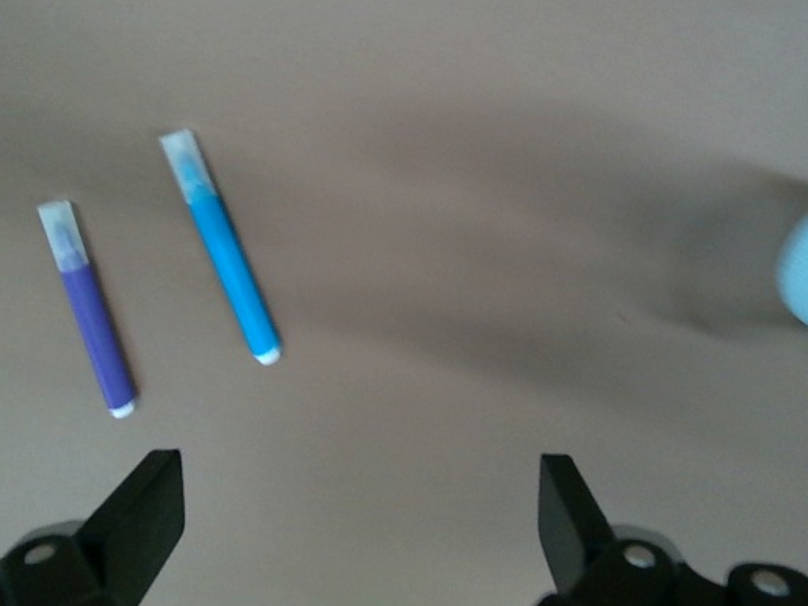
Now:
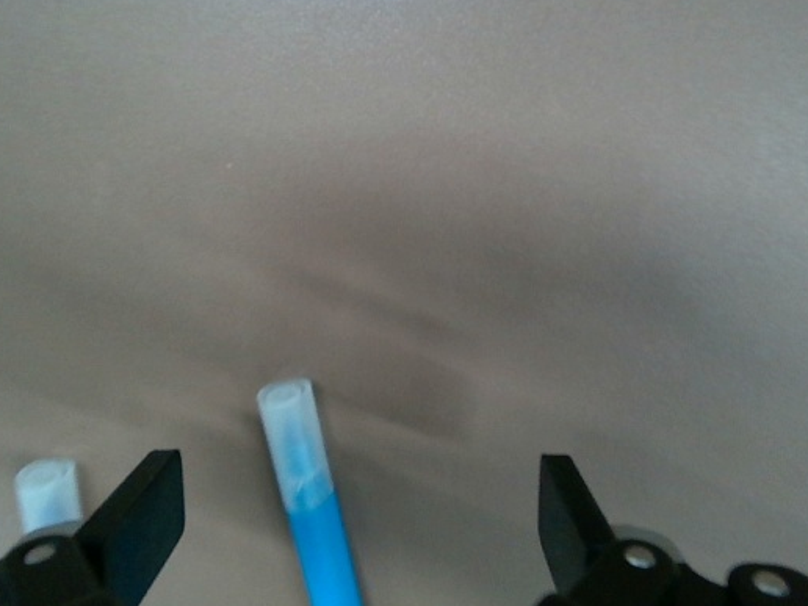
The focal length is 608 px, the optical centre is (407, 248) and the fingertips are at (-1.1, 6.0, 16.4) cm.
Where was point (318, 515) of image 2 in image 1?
[206, 206]
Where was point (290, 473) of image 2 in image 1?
[184, 179]
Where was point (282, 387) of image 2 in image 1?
[173, 133]
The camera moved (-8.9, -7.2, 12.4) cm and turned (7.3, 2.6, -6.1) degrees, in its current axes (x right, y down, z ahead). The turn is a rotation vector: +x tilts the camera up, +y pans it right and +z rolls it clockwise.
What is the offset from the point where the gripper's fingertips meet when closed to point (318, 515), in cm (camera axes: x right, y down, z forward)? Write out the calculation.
Same point in image 1: (206, 206)
Lens distortion: small
With the camera's turn undone = (206, 206) rotated by (-7.3, -2.6, 6.1) degrees = (177, 260)
Disparity in y = 260 - 515 = -255 px
Pixels from centre = 260 - 248 = 12 px
Depth = (focal length · move down - pixels from centre · move ahead) / disparity = (608 · (-7.2) - 12 · 12.4) / (-255) = (-4377.6 - 148.8) / (-255) = -4526.4 / (-255) = 17.8 cm
Right of the camera = (x - centre x) · depth / focal length = (318 - 407) · 17.8 / 608 = -2.6 cm
Down from the camera = (y - centre y) · depth / focal length = (515 - 248) · 17.8 / 608 = 7.8 cm
Offset = (right, down, depth) - fingertips = (-2.6, 7.8, 17.8) - (-1.1, 6.0, 16.4) = (-1.5, 1.8, 1.4) cm
Is that point where the fingertips would close? no
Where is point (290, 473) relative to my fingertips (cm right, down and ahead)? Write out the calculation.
Same point in image 1: (184, 179)
Lens distortion: small
With the camera's turn undone = (184, 179) rotated by (-7.3, -2.6, 6.1) degrees = (159, 231)
Disparity in y = 231 - 473 = -242 px
Pixels from centre = 231 - 248 = -17 px
Depth = (focal length · move down - pixels from centre · move ahead) / disparity = (608 · (-7.2) - (-17) · 12.4) / (-242) = (-4377.6 - (-210.8)) / (-242) = -4166.8 / (-242) = 17.2 cm
Right of the camera = (x - centre x) · depth / focal length = (290 - 407) · 17.2 / 608 = -3.3 cm
Down from the camera = (y - centre y) · depth / focal length = (473 - 248) · 17.2 / 608 = 6.4 cm
Offset = (right, down, depth) - fingertips = (-3.3, 6.4, 17.2) - (-1.1, 6.0, 16.4) = (-2.2, 0.4, 0.8) cm
Is that point where the fingertips would close? maybe
